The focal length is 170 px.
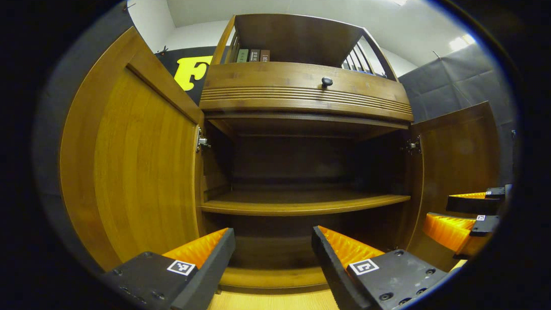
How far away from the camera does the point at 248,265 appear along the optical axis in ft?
1.461

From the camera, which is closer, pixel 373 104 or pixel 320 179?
pixel 373 104

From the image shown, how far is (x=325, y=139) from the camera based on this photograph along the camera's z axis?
2.203 feet

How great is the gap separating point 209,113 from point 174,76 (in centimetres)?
79.2

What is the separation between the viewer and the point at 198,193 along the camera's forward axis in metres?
0.300

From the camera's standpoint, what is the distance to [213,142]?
41.4 centimetres

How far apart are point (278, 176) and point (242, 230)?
1.081 ft

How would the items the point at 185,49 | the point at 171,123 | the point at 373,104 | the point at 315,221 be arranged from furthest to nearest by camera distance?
the point at 185,49, the point at 315,221, the point at 373,104, the point at 171,123

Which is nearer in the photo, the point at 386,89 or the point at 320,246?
the point at 320,246

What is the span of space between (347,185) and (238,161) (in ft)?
1.628

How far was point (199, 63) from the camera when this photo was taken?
0.802m

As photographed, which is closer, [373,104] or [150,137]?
[150,137]

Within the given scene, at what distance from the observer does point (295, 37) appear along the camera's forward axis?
0.584 meters

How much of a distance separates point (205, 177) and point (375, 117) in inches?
17.44

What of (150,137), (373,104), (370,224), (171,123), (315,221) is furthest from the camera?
(315,221)

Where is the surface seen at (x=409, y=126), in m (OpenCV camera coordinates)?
(0.378, -0.088, 0.335)

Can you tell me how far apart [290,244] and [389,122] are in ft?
2.198

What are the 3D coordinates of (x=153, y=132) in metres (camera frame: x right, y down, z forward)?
(-0.141, -0.029, 0.146)

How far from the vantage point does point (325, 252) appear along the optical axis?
0.326 feet

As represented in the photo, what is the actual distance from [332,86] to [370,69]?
0.378m

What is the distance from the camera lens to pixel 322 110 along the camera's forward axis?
1.070 feet

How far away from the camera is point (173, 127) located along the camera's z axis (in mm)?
197

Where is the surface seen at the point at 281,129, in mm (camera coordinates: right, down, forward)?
(19, -93, 506)
